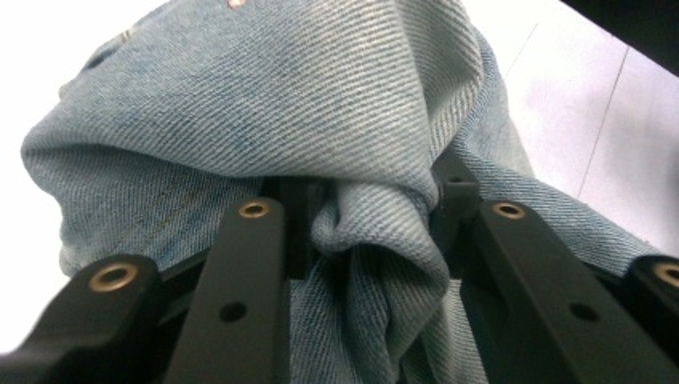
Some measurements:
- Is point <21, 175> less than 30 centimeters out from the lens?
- yep
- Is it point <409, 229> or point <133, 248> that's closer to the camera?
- It looks like point <409, 229> is nearer.
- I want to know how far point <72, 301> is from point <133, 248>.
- That's roughly 4.8 centimeters.
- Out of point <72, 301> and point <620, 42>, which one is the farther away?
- My answer is point <620, 42>.
